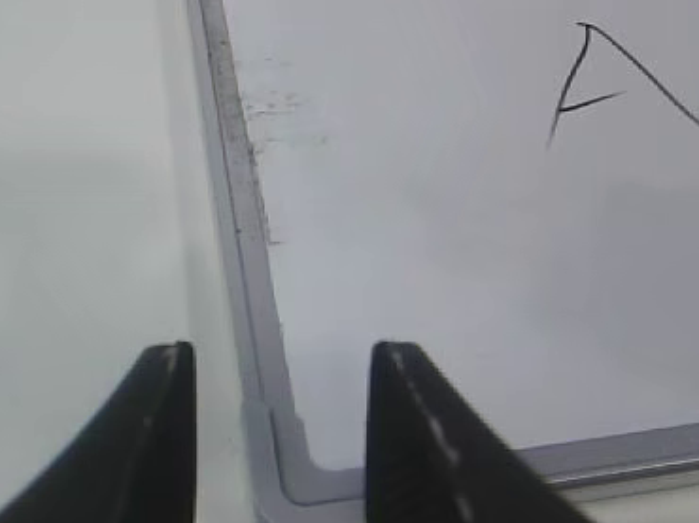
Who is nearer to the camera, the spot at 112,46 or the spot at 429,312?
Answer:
The spot at 429,312.
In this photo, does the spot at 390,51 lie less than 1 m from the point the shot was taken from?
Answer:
Yes.
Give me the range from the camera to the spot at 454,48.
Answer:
0.422 m.
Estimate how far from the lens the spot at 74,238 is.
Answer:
0.363 m.
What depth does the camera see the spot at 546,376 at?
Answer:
0.336 m.
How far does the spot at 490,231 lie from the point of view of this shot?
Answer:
0.368 m.
